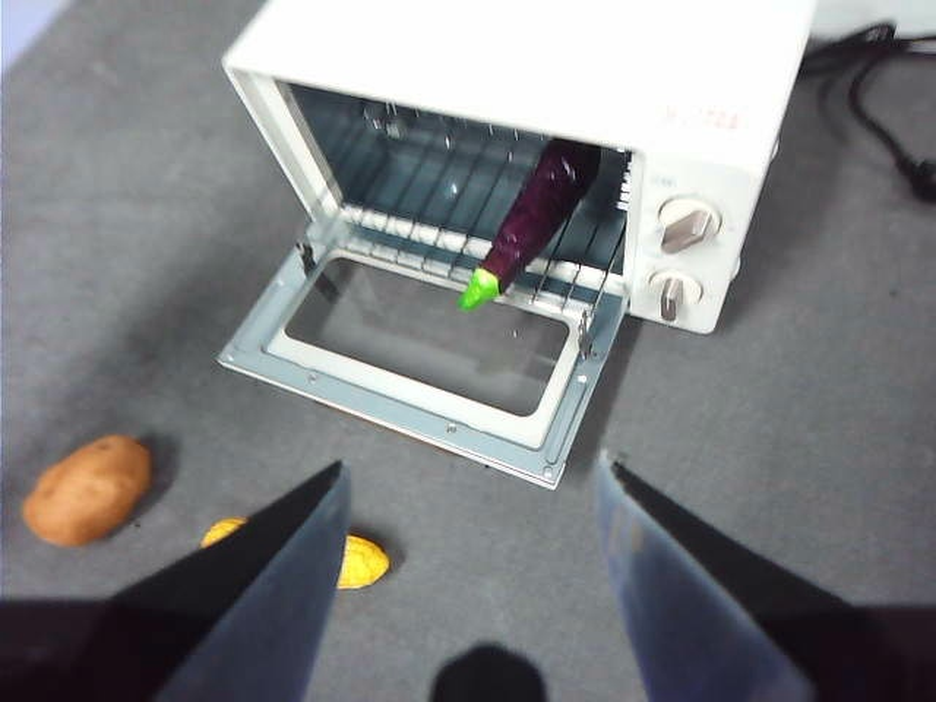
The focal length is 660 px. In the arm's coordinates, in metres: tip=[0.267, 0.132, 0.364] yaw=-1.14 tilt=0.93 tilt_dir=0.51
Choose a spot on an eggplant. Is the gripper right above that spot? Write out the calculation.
Eggplant: pixel (563, 174)
Spot straight below the gripper: (530, 671)
Offset right in the image ≈ 0.038 m
Offset up in the image ≈ 0.305 m
Image right, in the arm's axes = (cos(yaw), sin(yaw)) = (cos(-1.14), sin(-1.14)) = (0.418, -0.909)
Image up, in the arm's axes = (-sin(yaw), cos(yaw)) = (0.909, 0.418)
Move = offset right × image right + offset up × image up = 0.038 × (0.418, -0.909) + 0.305 × (0.909, 0.418) = (0.293, 0.093) m
Target = tip + move = (0.267, 0.132) + (0.293, 0.093) = (0.560, 0.225) m
Distance to move = √(0.293² + 0.093²) = 0.307 m
Lined up (within 0.02 m)? 0.307 ≥ 0.02, so no
